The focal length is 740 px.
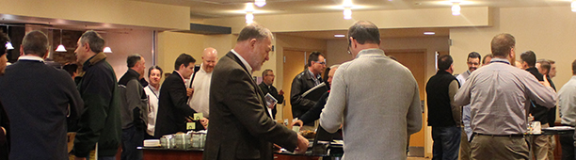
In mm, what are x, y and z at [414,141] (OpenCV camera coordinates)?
(2348, 1143, 13640)

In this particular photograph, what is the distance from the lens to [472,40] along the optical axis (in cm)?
1178

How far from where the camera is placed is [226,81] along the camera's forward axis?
3.55 m

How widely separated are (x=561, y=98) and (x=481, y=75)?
258 centimetres

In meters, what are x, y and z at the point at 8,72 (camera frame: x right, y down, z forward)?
(-1.48, -0.04, 4.03)

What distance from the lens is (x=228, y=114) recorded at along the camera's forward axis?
3.58m

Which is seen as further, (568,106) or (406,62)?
(406,62)

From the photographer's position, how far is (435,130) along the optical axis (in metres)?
7.50

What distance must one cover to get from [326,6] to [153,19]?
264 cm

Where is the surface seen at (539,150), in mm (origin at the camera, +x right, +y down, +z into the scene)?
(2472, 690, 7159)

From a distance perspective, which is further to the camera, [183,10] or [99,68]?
[183,10]

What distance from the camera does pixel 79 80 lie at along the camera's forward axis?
579cm

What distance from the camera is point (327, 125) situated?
3.64 meters

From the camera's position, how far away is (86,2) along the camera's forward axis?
10154 millimetres

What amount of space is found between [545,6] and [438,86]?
15.2 feet

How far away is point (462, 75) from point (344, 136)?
216 inches

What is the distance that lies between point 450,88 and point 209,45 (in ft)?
24.2

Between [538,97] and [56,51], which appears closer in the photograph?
[538,97]

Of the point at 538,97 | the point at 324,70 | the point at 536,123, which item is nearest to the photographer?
the point at 538,97

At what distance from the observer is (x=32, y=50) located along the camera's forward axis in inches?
160

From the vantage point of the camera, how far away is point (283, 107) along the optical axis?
14.6 metres

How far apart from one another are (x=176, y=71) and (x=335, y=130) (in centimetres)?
330

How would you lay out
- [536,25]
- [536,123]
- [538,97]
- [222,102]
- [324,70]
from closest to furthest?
1. [222,102]
2. [538,97]
3. [536,123]
4. [324,70]
5. [536,25]
